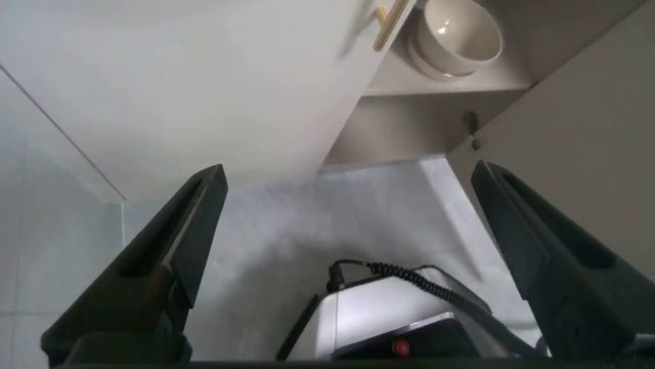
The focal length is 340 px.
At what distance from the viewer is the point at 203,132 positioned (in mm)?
488

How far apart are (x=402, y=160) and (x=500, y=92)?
0.896 feet

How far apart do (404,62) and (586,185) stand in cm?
40.4

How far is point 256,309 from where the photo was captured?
76.2 centimetres

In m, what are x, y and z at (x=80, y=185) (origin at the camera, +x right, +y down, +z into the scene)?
(-0.407, -0.006, 0.546)

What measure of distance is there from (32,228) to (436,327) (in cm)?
63.0

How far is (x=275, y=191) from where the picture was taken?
86.1 cm

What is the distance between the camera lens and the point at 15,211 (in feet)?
1.216

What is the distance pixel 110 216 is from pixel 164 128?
33.9 cm

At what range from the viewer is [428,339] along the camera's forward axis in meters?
0.596

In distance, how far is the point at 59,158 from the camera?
46.1 cm

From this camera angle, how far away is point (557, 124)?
62.3cm

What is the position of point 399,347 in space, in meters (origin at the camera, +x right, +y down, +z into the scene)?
(0.126, 0.274, 0.571)

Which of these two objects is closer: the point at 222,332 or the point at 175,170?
the point at 175,170

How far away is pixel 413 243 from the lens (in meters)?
0.921

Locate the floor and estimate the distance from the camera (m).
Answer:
[339,227], 0.877 m

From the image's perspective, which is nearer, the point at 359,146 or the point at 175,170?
the point at 175,170

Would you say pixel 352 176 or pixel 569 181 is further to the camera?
pixel 352 176
